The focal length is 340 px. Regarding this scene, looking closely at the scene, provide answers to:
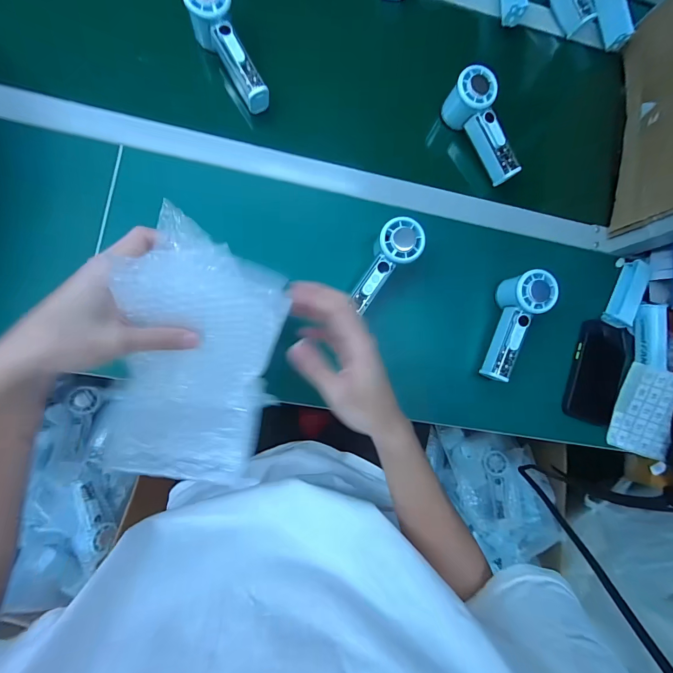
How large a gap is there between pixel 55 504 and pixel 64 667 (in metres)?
0.629

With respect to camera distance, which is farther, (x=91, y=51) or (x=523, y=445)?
(x=523, y=445)

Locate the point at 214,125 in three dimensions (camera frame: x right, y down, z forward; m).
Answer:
(-0.238, -0.412, 0.667)

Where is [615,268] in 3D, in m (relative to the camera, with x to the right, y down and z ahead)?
(0.438, -0.107, 0.536)

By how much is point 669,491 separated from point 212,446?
63.8 cm

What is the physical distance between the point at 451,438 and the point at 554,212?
1.768ft

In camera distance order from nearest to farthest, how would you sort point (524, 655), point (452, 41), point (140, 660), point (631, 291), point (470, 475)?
point (140, 660)
point (524, 655)
point (631, 291)
point (452, 41)
point (470, 475)

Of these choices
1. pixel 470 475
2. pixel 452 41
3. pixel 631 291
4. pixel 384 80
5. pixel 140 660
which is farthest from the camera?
pixel 470 475

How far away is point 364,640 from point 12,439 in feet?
0.957

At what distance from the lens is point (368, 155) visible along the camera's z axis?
786 mm

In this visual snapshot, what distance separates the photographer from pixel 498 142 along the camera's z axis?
48.0 cm

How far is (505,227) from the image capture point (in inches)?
24.91

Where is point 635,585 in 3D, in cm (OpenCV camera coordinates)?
(58.2, 48.4, 66.4)

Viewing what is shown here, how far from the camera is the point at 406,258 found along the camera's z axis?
431mm

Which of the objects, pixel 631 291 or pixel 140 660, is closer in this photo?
pixel 140 660

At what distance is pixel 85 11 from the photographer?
523 millimetres

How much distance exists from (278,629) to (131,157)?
1.792 feet

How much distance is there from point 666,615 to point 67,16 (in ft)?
4.641

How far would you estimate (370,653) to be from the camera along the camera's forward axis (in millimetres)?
222

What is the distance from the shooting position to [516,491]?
0.801 metres

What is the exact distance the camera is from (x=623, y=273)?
1.729 feet

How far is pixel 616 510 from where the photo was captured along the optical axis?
690mm

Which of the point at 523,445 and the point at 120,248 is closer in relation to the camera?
the point at 120,248
